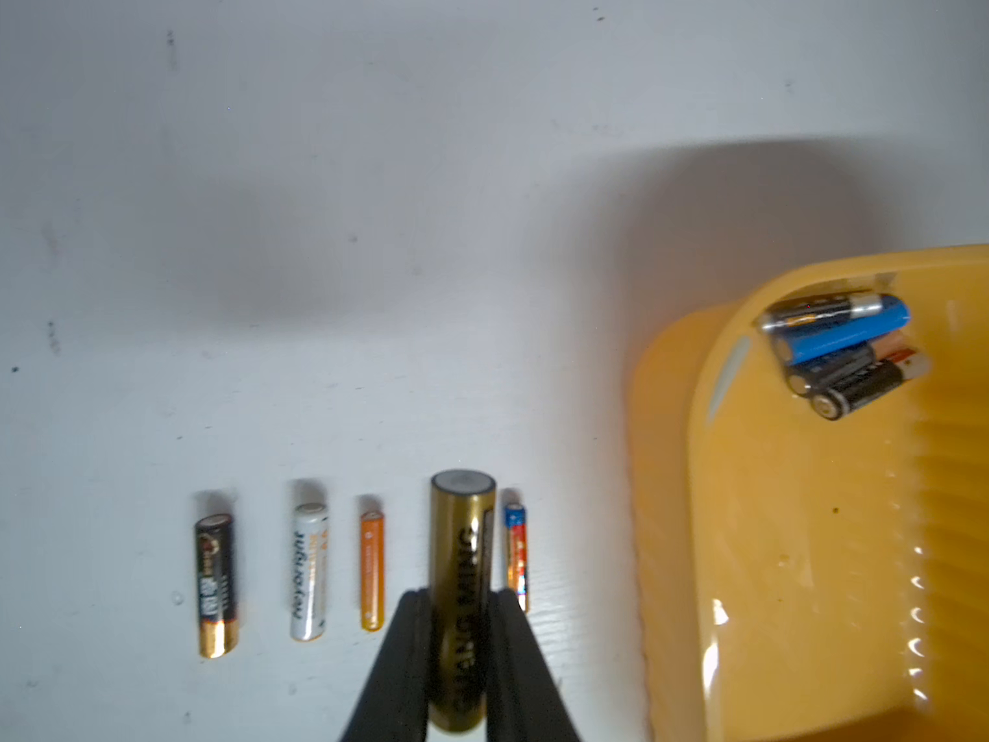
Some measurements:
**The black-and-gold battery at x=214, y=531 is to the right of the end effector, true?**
No

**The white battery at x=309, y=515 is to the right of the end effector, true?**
No

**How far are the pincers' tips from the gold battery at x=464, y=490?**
3.2 cm

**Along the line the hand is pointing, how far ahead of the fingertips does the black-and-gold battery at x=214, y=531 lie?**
6.0 cm

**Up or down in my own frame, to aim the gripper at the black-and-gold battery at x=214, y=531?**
Down

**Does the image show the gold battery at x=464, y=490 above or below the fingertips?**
Above

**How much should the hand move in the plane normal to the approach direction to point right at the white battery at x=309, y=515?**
6.1 cm to the left, then 4.1 cm down

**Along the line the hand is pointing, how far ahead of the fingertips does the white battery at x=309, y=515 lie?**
6.6 cm

